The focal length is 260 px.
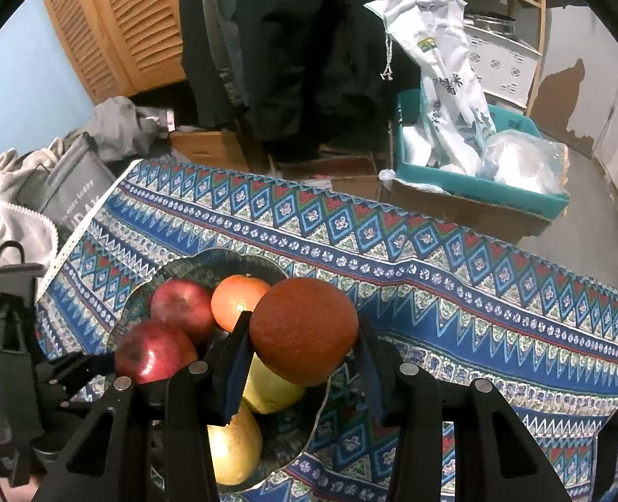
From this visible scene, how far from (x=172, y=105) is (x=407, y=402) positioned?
1.075m

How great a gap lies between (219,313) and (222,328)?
23 millimetres

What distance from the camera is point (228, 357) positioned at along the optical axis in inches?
3.17

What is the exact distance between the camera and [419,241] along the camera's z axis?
0.248 m

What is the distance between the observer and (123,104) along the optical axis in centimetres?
57.4

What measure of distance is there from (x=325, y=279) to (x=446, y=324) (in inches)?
5.25

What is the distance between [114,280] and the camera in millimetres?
319

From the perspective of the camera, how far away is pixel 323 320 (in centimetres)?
9.2

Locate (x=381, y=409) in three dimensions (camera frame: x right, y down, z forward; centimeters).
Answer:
(2.1, 4.6, 6.3)

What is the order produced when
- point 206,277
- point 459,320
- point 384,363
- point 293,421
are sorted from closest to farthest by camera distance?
point 384,363, point 293,421, point 459,320, point 206,277

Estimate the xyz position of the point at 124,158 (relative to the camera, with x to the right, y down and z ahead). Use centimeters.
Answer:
(-57.9, -29.5, 63.0)

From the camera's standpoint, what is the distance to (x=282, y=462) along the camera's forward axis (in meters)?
0.143

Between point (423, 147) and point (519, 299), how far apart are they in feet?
1.056

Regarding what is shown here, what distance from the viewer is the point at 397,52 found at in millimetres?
321

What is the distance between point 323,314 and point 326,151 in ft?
2.347

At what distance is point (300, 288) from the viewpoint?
10.0 centimetres

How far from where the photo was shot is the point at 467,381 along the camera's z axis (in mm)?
186

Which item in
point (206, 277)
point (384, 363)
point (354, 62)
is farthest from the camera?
point (354, 62)

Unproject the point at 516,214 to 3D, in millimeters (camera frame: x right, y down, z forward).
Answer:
(371, -66, 354)

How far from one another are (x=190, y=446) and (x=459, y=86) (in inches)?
22.78

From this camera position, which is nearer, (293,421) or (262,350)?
(262,350)

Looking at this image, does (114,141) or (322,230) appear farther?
(114,141)

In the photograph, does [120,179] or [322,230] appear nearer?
[322,230]
